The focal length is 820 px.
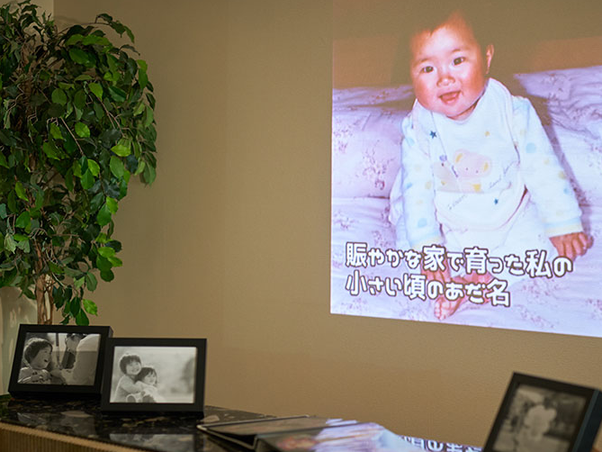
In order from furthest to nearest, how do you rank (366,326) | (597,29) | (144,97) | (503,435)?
(144,97) → (366,326) → (597,29) → (503,435)

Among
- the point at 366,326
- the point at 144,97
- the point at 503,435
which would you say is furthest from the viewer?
the point at 144,97

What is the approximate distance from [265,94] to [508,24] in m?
1.05

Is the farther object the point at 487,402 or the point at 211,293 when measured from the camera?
the point at 211,293

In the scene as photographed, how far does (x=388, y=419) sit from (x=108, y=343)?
52.5 inches

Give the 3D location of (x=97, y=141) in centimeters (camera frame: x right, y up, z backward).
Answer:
(-79, 33, -322)

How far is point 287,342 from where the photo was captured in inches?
129

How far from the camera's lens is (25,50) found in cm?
363

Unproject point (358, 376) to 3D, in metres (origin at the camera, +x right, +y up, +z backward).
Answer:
(0.22, -0.57, -3.11)

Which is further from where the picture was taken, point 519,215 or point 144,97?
point 144,97

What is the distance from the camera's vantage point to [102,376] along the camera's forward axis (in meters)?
2.20

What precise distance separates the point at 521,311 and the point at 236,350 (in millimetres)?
1256

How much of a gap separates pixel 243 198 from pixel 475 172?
3.39 feet

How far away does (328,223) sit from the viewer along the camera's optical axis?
3190 mm

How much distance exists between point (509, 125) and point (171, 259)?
1.61 meters

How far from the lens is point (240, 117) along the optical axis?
3.43 metres

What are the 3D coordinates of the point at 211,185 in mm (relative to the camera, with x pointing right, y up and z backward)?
(-381, 175, -3517)

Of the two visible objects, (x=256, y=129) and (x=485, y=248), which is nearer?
(x=485, y=248)

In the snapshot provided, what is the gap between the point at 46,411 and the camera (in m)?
2.09

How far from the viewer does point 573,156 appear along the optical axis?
2636mm

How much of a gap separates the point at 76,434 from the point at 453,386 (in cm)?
147

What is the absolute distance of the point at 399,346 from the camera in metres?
3.01

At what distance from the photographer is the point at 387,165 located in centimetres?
304
